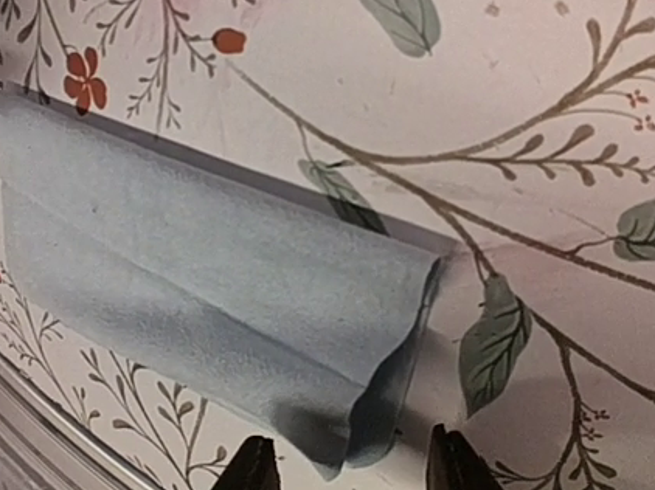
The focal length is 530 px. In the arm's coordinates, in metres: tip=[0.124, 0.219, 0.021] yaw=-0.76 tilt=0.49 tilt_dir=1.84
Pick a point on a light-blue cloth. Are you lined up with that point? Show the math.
Light-blue cloth: at (272, 306)
Going straight down, the gripper lands at: (377, 422)
Gap right in the image ~ -0.023 m
Gap up in the image ~ 0.023 m
Image right, in the arm's axes = (cos(yaw), sin(yaw)) = (cos(-0.76), sin(-0.76)) = (0.725, -0.689)
Image up, in the arm's axes = (-sin(yaw), cos(yaw)) = (0.689, 0.725)
Move = gap right * image right + gap up * image up = -0.023 * (0.725, -0.689) + 0.023 * (0.689, 0.725) = (-0.001, 0.033) m
Goal = tip + move = (0.124, 0.219) + (-0.001, 0.033) = (0.123, 0.252) m
Length of the move = sqrt((-0.001)**2 + 0.033**2) = 0.033 m
Lined up (within 0.02 m)? 0.033 >= 0.02, so no
